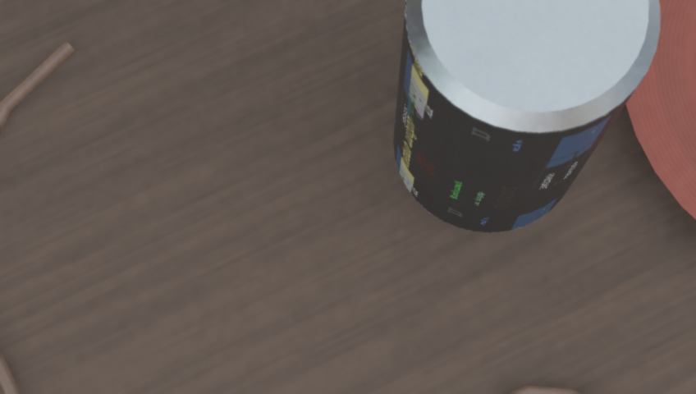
Please tell me the depth of the can at (511, 100) as seen from the camera. No need to be exact. Say it as you would aloud.

twenty-nine centimetres

Depth estimate for the spot at (562, 102), please. No need to be exact. Say it as you would aloud.

twenty-nine centimetres

What's the distance to the spot at (558, 41) from the camera position? No need to be exact. Say it as you would aloud.

twenty-nine centimetres

What's the range from the camera to the spot at (545, 99)? No need to be exact. Say it as you would aloud.

twenty-nine centimetres

20 centimetres — is the spot at (103, 18) closer than that to the camera?

no

the camera and the spot at (203, 146) more than 30 centimetres apart?

yes

